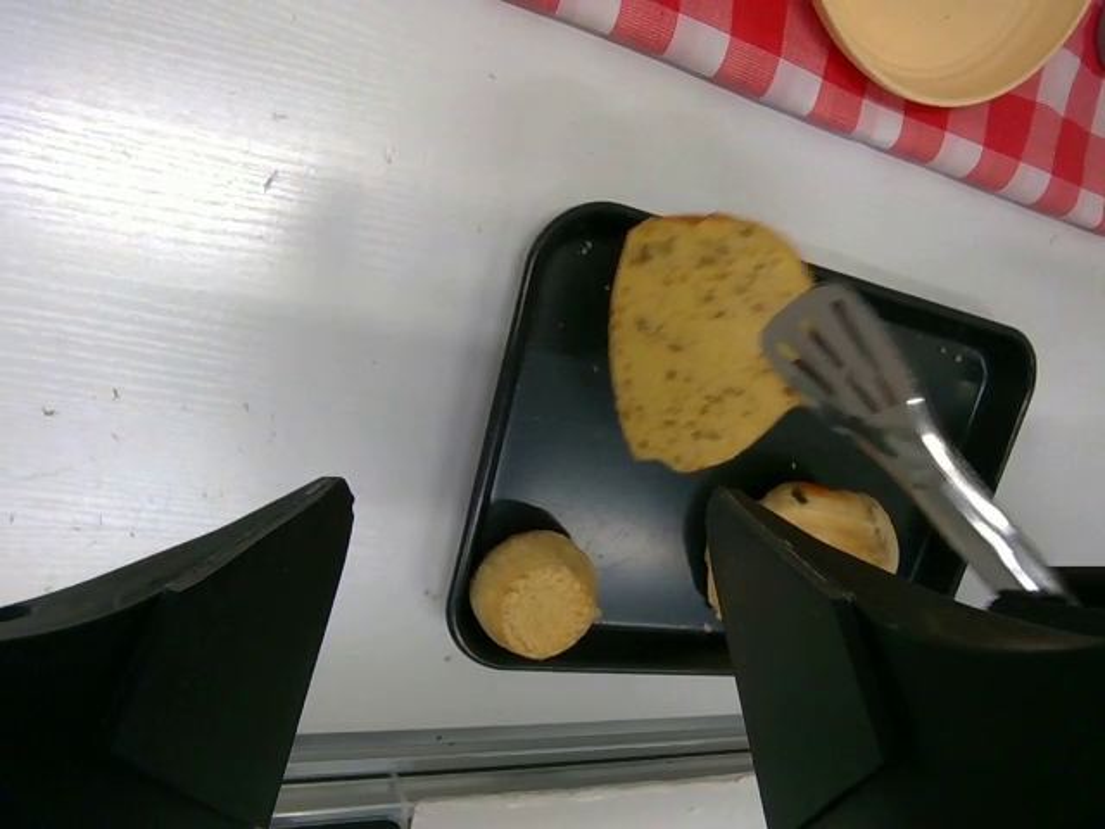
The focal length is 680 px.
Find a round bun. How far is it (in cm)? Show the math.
Pixel: (536, 586)
Opposite edges: (484, 629), (589, 559)
Apparent size = √((589 - 484)² + (629 - 559)²) = 126 px
True size ≈ 6.3 cm
Distance from the camera = focal length · true size / apparent size = 680 · 6.3 / 126 = 34.0 cm
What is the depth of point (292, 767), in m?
0.358
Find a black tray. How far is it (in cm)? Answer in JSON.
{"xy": [558, 470], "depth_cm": 35.8}
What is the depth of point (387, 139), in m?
0.290
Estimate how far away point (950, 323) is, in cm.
39.3
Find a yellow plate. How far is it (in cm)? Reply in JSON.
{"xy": [941, 52], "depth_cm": 34.9}
